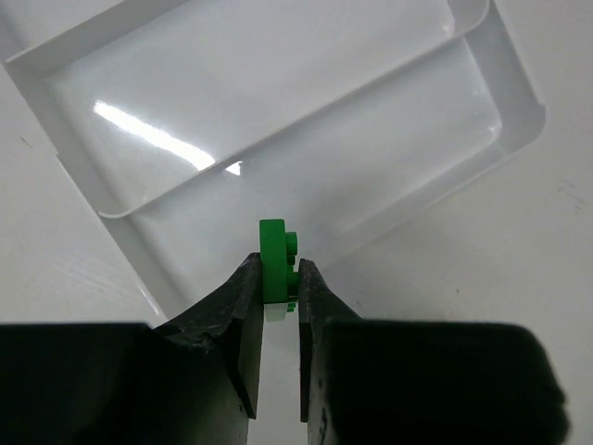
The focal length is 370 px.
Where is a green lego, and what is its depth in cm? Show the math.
Location: (279, 245)
Endpoints: (277, 219), (279, 302)
Apparent size = sqrt((279 - 277)^2 + (302 - 219)^2) = 83 px
Physical size ≈ 3.2 cm
Distance from the camera = focal length * physical size / apparent size = 370 * 3.2 / 83 = 14.3 cm
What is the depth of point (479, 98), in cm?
25.5
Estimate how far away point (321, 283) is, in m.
0.114
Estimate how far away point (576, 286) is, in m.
0.287
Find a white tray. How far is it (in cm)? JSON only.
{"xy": [200, 120], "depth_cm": 23.8}
